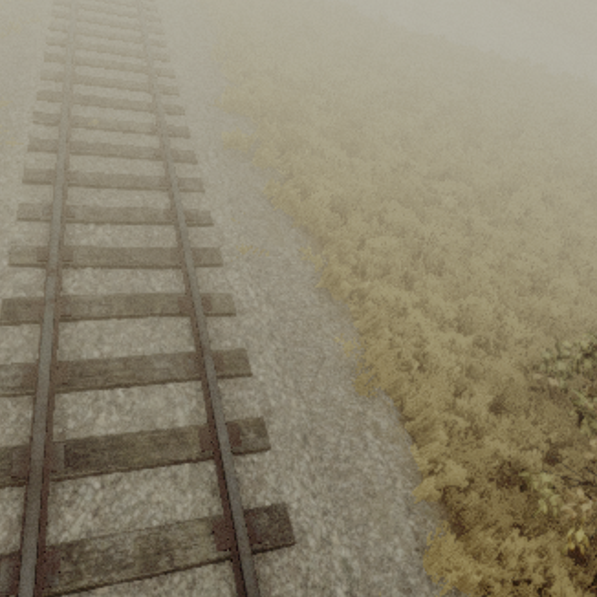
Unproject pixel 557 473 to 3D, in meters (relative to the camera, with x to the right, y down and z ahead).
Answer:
(3.09, 2.08, 6.59)

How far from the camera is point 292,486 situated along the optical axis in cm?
582

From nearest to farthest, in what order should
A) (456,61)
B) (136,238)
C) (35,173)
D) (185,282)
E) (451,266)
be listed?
(185,282), (136,238), (35,173), (451,266), (456,61)

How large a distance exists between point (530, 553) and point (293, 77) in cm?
1328

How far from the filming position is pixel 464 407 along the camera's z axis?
764cm

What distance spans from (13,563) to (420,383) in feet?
15.3

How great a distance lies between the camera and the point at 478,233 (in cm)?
1138

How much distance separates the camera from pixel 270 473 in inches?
232

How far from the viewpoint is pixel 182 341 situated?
7.14m

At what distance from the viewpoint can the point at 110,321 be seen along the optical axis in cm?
723

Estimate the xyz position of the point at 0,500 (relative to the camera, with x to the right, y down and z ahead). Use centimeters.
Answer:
(-239, 167, 538)

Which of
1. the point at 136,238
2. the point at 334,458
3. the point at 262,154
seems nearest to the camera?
the point at 334,458

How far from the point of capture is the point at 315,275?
9.04m

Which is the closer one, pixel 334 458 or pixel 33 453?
pixel 33 453

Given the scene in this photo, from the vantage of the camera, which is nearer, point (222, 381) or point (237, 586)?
point (237, 586)

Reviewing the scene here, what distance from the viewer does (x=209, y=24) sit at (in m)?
18.5

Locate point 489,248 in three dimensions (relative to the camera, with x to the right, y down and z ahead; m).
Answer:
(3.81, -1.00, 11.09)

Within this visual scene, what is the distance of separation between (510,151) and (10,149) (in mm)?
11865

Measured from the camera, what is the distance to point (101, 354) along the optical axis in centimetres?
681

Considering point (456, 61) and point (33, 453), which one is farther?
point (456, 61)

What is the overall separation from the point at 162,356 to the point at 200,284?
1454 millimetres

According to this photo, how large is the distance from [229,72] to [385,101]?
4.16 metres

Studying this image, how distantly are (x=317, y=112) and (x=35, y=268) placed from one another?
8825 mm
